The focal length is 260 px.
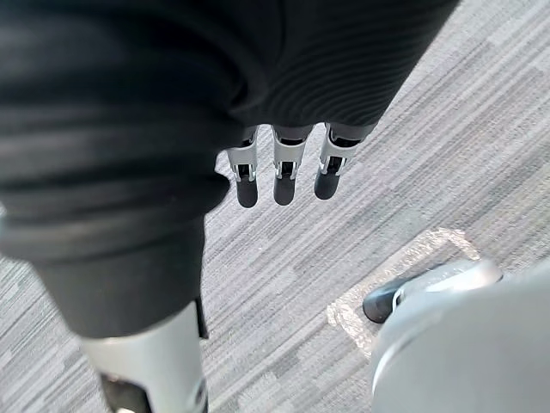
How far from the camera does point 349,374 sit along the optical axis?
517 millimetres

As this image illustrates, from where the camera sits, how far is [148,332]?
62 millimetres

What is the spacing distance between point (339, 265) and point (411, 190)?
0.704 feet

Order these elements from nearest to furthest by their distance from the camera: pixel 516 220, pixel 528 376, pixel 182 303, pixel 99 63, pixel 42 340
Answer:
1. pixel 99 63
2. pixel 182 303
3. pixel 528 376
4. pixel 516 220
5. pixel 42 340

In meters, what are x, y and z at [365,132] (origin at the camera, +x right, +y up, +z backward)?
(0.042, 0.036, -0.110)

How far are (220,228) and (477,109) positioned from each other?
62.3cm

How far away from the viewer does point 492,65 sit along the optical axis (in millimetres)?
519

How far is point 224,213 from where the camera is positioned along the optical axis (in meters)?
0.689

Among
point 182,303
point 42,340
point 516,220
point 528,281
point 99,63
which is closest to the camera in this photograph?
point 99,63

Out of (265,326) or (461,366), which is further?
(265,326)

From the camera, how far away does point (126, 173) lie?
44 mm

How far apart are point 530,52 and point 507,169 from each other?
9.91 inches

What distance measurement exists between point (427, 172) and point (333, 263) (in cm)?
26.8

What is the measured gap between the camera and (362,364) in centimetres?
51.2

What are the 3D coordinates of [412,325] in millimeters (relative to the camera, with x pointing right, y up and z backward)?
(123, -91, -219)

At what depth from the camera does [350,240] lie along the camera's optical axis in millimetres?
560

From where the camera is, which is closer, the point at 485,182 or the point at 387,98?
the point at 387,98

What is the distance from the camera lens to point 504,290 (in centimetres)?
17.7

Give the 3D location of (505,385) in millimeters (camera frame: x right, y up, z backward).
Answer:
(120, -83, -126)

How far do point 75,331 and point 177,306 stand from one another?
0.91 inches

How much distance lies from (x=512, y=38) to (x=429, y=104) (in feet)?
0.683

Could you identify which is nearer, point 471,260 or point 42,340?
point 471,260

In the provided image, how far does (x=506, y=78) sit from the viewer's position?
0.507 metres
